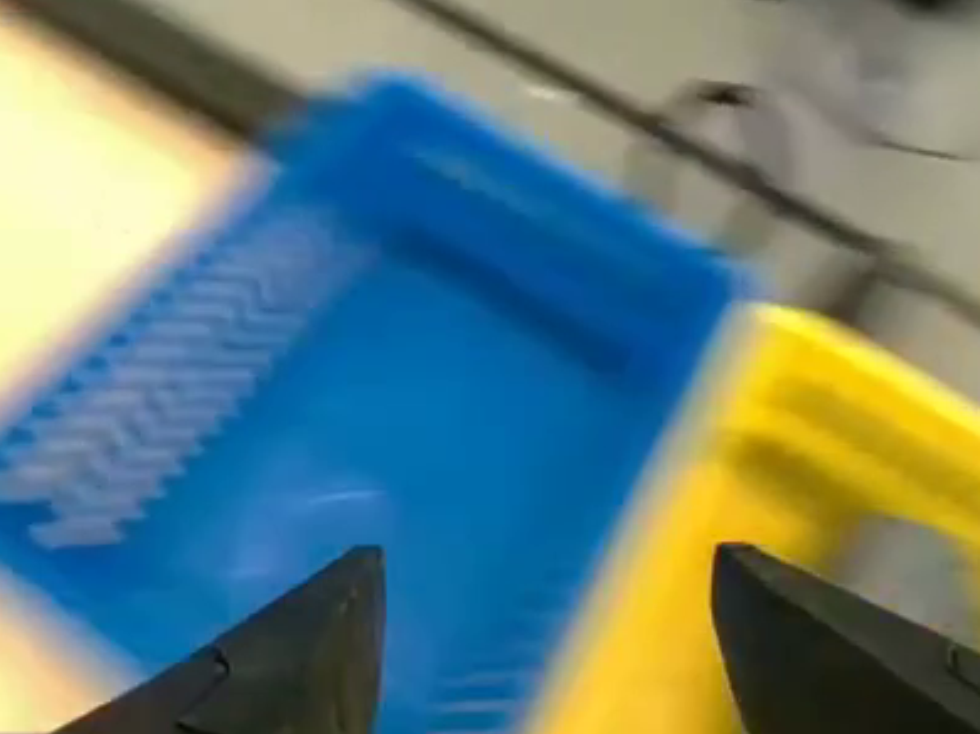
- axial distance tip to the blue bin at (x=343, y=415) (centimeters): 11.5
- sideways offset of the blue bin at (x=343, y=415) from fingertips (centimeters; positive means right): -4.6
